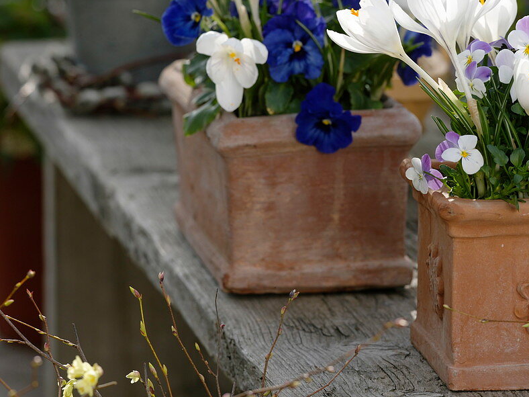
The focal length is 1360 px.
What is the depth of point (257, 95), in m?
0.940
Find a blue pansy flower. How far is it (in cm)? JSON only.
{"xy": [325, 121], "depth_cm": 90.2}
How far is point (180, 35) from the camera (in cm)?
91.7
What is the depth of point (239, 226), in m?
0.927
